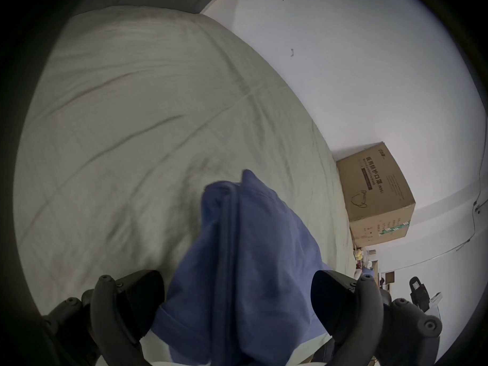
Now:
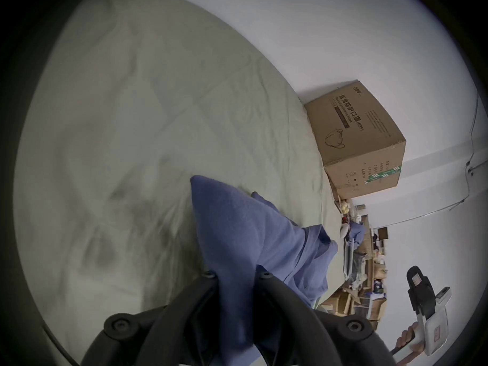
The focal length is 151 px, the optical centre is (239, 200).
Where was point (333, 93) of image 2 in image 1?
[361, 154]
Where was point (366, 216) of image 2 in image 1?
[376, 262]
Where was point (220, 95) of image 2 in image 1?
[315, 191]
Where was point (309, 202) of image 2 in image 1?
[342, 256]
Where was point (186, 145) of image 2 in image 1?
[313, 235]
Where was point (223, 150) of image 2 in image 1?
[320, 234]
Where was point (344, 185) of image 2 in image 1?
[361, 236]
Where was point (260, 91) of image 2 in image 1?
[323, 172]
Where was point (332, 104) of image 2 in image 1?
[360, 165]
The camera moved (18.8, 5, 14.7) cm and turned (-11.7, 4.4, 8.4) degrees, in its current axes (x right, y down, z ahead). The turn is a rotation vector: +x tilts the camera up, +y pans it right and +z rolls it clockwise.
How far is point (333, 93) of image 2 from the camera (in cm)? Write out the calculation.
Same point in image 1: (361, 154)
Lens distortion: too large to triangulate
Estimated depth ≈ 74.5 cm
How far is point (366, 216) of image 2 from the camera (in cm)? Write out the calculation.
Same point in image 1: (376, 262)
Lens distortion: too large to triangulate
Estimated depth ≈ 129.8 cm
